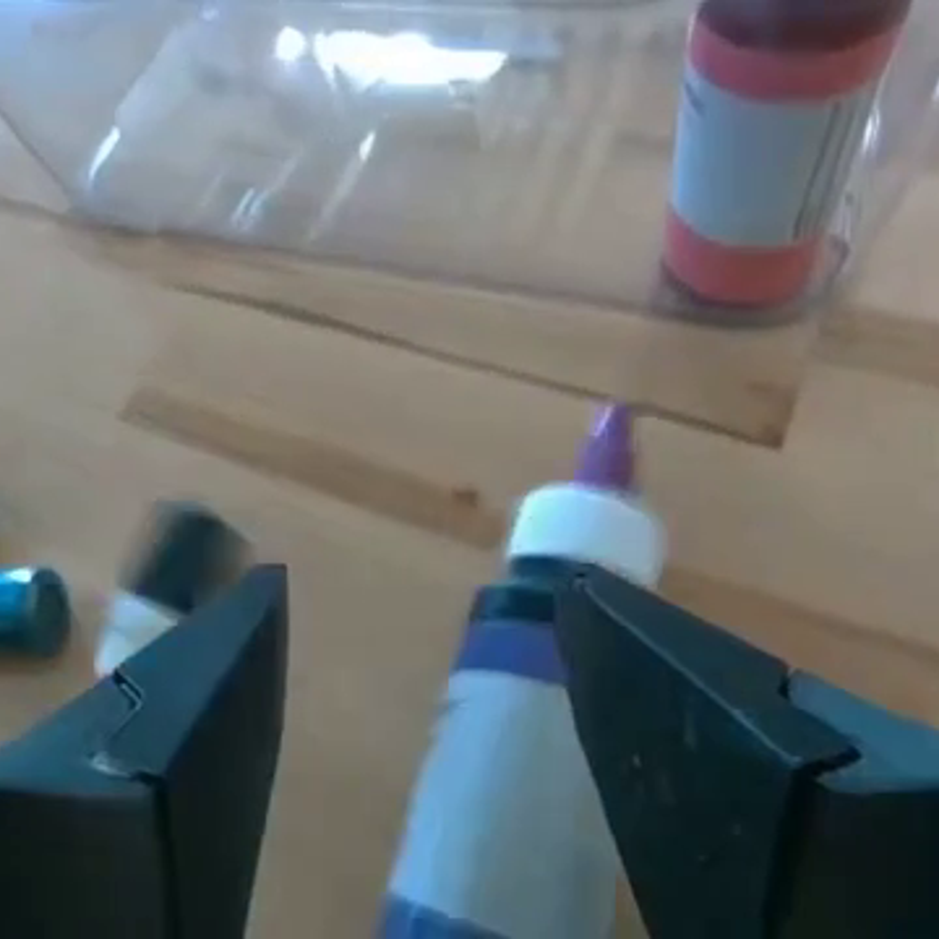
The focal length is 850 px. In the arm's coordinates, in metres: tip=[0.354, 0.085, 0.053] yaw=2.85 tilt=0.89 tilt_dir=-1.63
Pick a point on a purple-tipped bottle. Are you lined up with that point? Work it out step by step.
Purple-tipped bottle: pixel (507, 864)
Where the gripper would land if lowered vertically: (490, 691)
Offset right in the picture ≈ 0.001 m
Offset up in the picture ≈ -0.027 m
Picture right, in the arm's axes = (cos(yaw), sin(yaw)) = (cos(2.85), sin(2.85)) = (-0.958, 0.287)
Picture up, in the arm's axes = (-sin(yaw), cos(yaw)) = (-0.287, -0.958)
Move = offset right · picture right + offset up · picture up = 0.001 · (-0.958, 0.287) + (-0.027) · (-0.287, -0.958) = (0.007, 0.026) m
Target = tip + move = (0.354, 0.085) + (0.007, 0.026) = (0.361, 0.111) m
Length of the move = √(0.007² + 0.026²) = 0.027 m
Lined up (within 0.02 m)? 0.027 ≥ 0.02, so no
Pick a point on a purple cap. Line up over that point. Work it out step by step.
Purple cap: pixel (606, 457)
Where the gripper would land if lowered vertically: (490, 691)
Offset right in the picture ≈ 0.025 m
Offset up in the picture ≈ 0.052 m
Picture right, in the arm's axes = (cos(yaw), sin(yaw)) = (cos(2.85), sin(2.85)) = (-0.958, 0.287)
Picture up, in the arm's axes = (-sin(yaw), cos(yaw)) = (-0.287, -0.958)
Move = offset right · picture right + offset up · picture up = 0.025 · (-0.958, 0.287) + 0.052 · (-0.287, -0.958) = (-0.039, -0.043) m
Target = tip + move = (0.354, 0.085) + (-0.039, -0.043) = (0.315, 0.042) m
Length of the move = √((-0.039)² + (-0.043)²) = 0.058 m
Lined up to begin with (within 0.02 m)? 0.058 ≥ 0.02, so no
